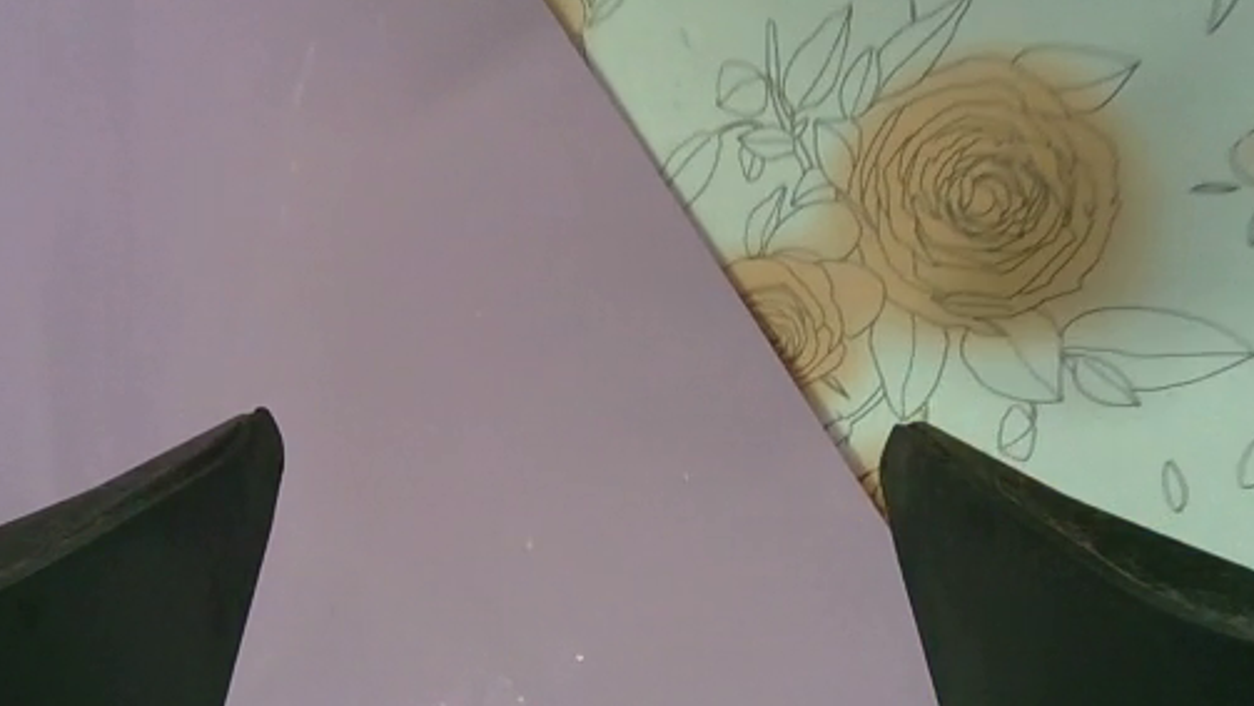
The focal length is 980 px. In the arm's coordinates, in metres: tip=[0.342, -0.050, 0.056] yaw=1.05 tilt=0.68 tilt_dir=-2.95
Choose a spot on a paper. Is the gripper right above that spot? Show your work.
Paper: pixel (285, 215)
Where the gripper would land: (686, 340)
Error right in the picture: about -0.096 m
Error up in the picture: about 0.012 m
Picture right, in the arm's axes = (cos(yaw), sin(yaw)) = (cos(1.05), sin(1.05)) = (0.498, 0.867)
Picture up, in the arm's axes = (-sin(yaw), cos(yaw)) = (-0.867, 0.498)
Move = error right * picture right + error up * picture up = -0.096 * (0.498, 0.867) + 0.012 * (-0.867, 0.498) = (-0.058, -0.077) m
New position = tip + move = (0.342, -0.050) + (-0.058, -0.077) = (0.284, -0.127) m
Distance to move = sqrt((-0.058)^2 + (-0.077)^2) = 0.096 m
Lined up (within 0.02 m)? 0.096 >= 0.02, so no
